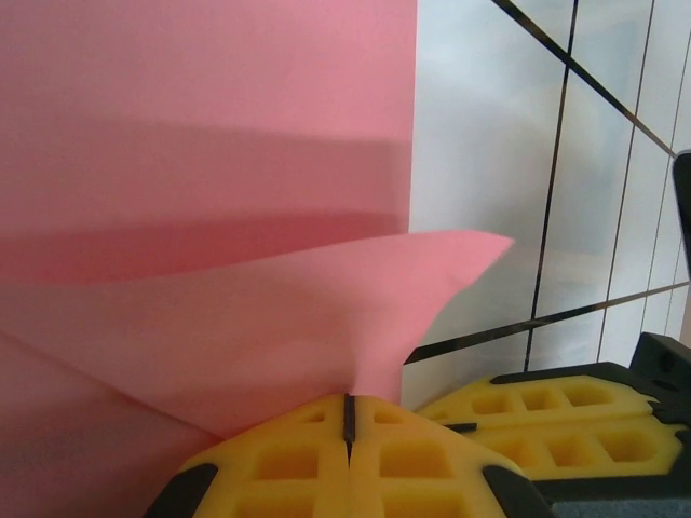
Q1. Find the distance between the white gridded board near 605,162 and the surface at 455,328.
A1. My estimate is 5.3 inches.

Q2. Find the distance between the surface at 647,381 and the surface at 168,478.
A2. My estimate is 4.7 inches.

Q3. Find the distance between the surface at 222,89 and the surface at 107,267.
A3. My estimate is 1.3 inches.

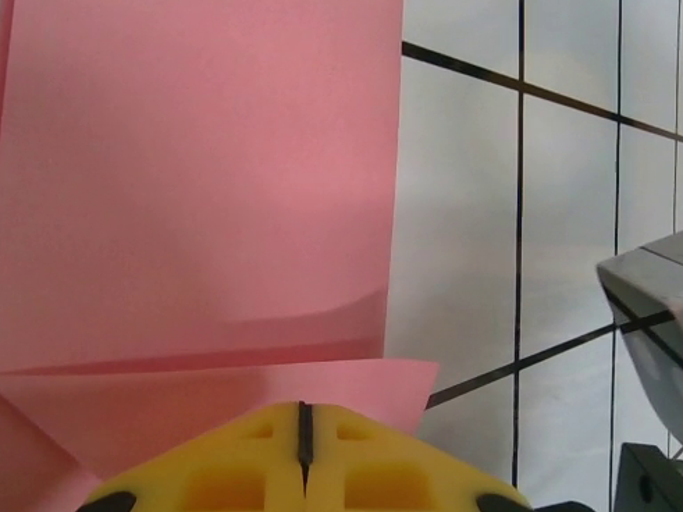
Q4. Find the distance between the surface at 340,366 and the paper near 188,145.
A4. My estimate is 2.6 inches.

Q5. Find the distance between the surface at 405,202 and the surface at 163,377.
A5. My estimate is 3.2 inches.

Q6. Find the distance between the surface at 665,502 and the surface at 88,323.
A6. My estimate is 5.3 inches.

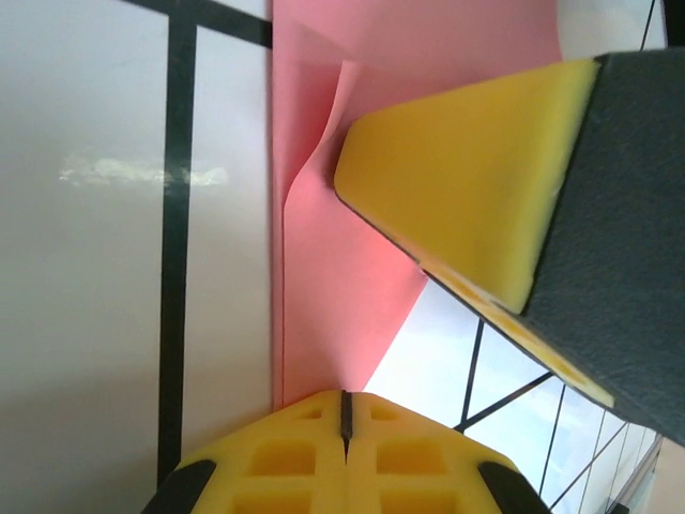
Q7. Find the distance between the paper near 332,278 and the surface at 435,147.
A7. My estimate is 1.4 inches.

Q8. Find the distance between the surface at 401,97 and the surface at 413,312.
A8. My estimate is 2.1 inches.

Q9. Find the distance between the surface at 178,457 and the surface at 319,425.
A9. My estimate is 1.0 inches.

